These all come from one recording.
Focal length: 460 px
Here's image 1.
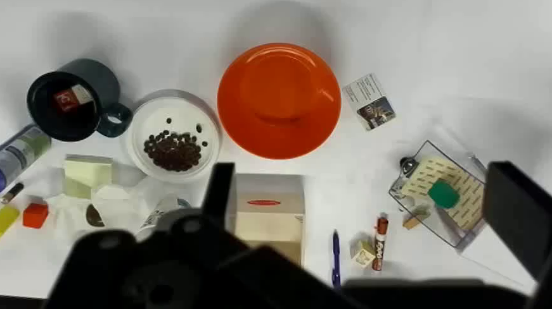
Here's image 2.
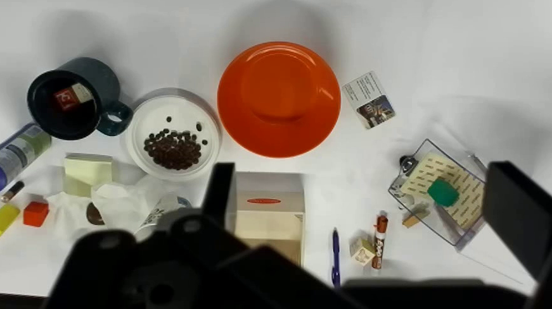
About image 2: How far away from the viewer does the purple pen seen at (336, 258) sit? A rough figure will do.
Estimated at 82 cm.
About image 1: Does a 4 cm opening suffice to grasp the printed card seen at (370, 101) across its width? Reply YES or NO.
NO
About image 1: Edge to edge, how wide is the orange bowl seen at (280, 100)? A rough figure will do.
It measures about 18 cm.
